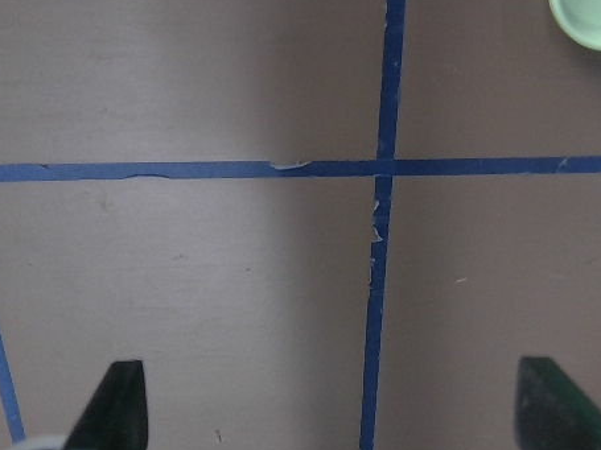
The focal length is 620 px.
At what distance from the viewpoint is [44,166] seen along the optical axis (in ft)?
1.11

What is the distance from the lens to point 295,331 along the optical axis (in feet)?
1.27

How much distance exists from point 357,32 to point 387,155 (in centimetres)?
6.8

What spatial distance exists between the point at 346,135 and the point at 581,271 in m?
0.17

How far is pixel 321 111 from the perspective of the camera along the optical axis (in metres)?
0.33

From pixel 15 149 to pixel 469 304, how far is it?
11.00 inches

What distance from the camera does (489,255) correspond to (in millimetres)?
370

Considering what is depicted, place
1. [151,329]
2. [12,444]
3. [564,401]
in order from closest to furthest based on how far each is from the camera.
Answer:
[564,401]
[151,329]
[12,444]

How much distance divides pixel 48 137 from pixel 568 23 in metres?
0.27

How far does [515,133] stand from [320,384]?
0.647ft

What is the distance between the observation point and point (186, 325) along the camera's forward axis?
382 millimetres

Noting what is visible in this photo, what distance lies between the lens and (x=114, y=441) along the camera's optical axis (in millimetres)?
117

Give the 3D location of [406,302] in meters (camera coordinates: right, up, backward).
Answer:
(0.065, -0.048, -0.382)

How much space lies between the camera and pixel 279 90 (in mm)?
325

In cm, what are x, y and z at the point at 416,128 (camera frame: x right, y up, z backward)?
(6.3, 5.2, -33.6)

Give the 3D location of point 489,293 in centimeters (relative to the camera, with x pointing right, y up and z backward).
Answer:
(11.6, -4.2, -38.1)

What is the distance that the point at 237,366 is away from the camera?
1.299 ft

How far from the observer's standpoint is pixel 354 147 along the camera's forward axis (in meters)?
0.34

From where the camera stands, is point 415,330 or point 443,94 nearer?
point 443,94

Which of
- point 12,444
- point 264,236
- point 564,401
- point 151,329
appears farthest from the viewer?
point 12,444

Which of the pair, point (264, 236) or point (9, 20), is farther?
point (264, 236)

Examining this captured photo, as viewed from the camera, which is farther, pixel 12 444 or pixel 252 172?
pixel 12 444

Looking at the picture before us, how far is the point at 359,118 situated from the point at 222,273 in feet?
0.40
